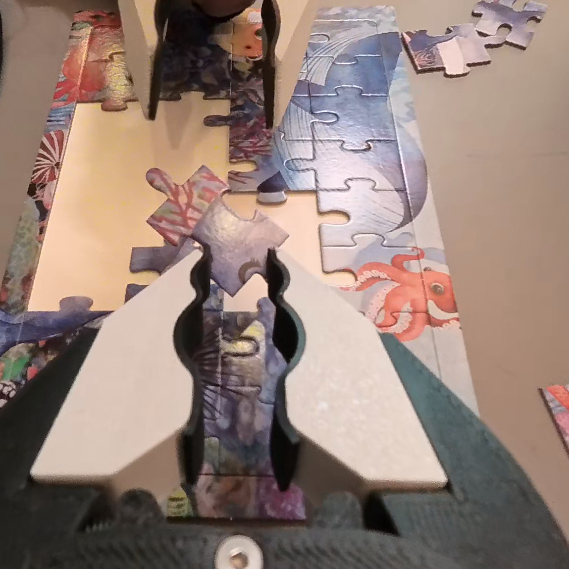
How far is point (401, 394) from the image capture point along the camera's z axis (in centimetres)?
8.1

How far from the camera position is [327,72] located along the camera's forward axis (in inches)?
9.95

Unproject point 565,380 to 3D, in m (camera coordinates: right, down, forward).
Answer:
(0.117, 0.041, 0.186)

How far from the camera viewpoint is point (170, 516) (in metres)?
0.149

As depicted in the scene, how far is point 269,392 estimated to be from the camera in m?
0.171

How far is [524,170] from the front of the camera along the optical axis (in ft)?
0.760

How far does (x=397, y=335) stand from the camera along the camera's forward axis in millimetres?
187

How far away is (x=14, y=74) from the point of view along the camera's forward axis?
0.236 m

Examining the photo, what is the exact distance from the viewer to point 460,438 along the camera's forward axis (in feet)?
0.241

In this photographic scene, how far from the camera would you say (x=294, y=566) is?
5.0 cm

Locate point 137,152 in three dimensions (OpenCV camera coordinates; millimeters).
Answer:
(-86, -75, 218)
